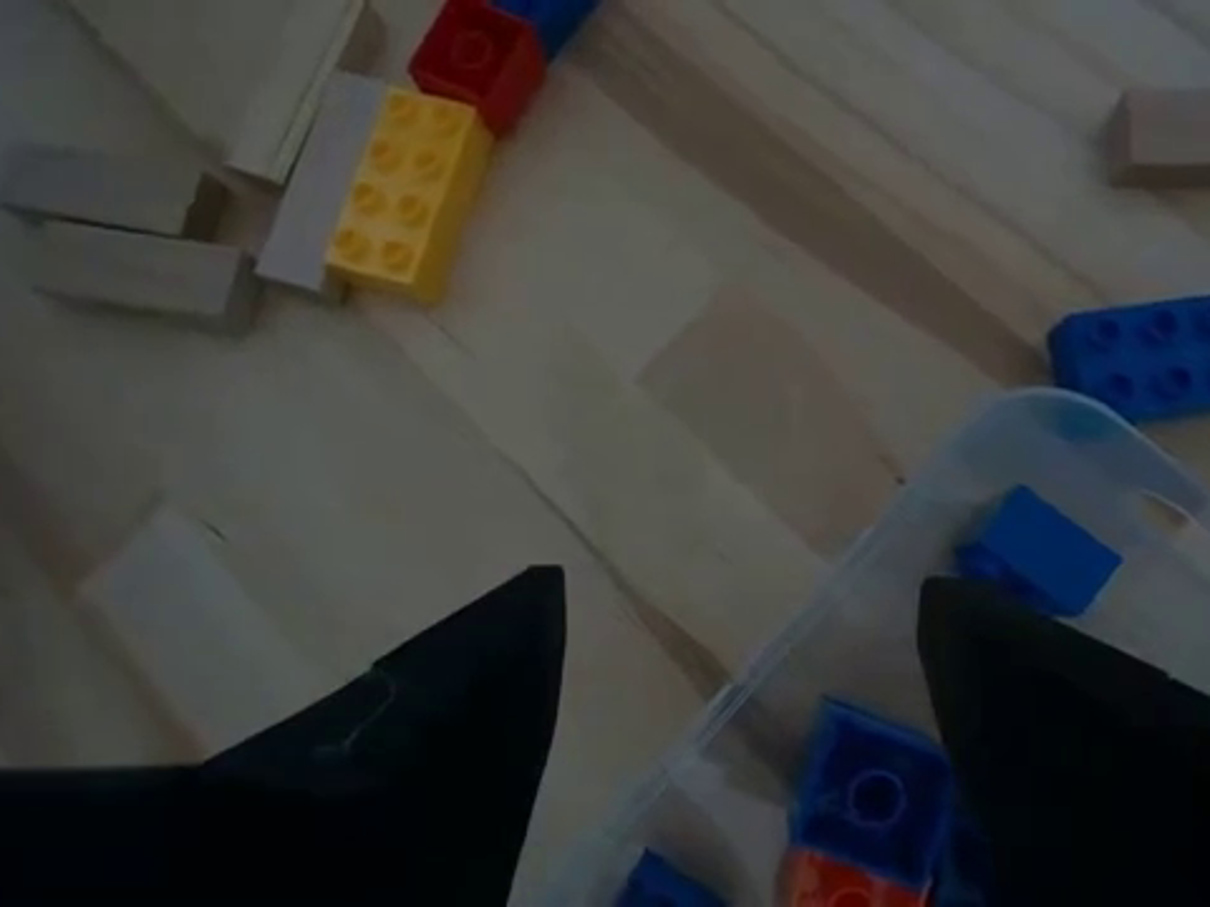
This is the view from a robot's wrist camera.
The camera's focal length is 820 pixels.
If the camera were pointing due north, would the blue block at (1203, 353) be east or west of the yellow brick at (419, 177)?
East
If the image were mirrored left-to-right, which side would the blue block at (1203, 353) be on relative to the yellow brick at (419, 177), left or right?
Left
